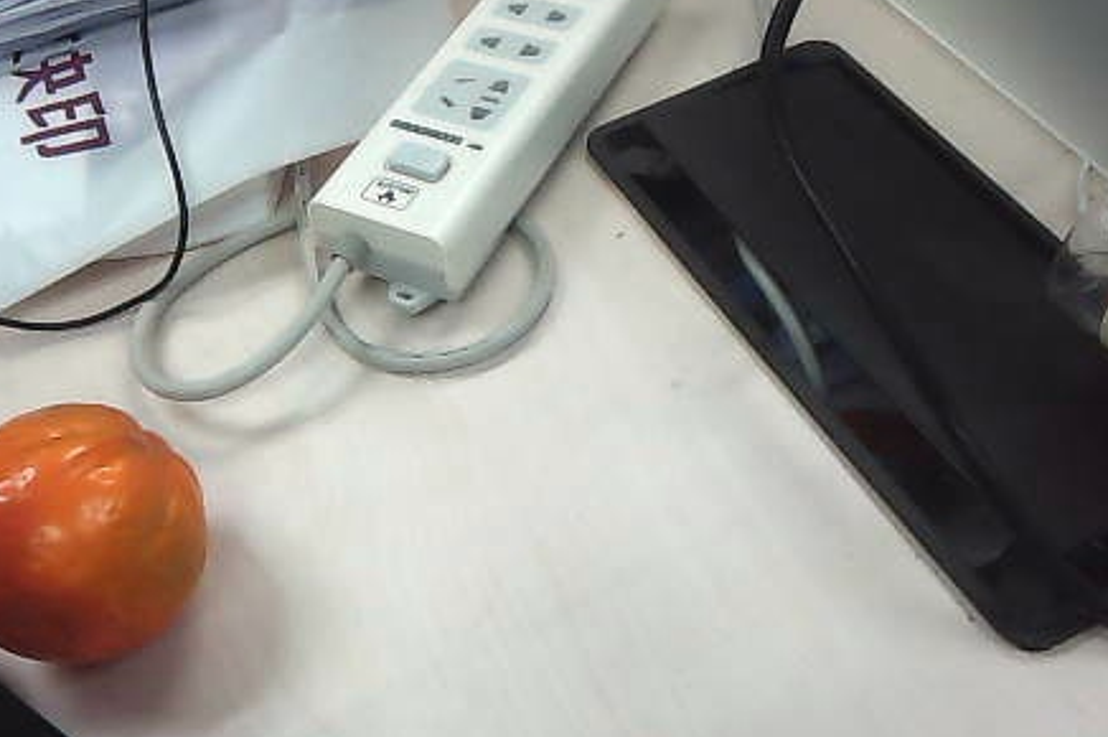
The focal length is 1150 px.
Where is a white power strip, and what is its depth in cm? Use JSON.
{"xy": [491, 92], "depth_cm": 43.0}
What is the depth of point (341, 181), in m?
0.412
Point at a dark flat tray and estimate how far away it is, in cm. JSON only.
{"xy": [936, 344], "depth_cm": 38.0}
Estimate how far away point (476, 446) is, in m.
0.397
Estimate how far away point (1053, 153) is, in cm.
43.1
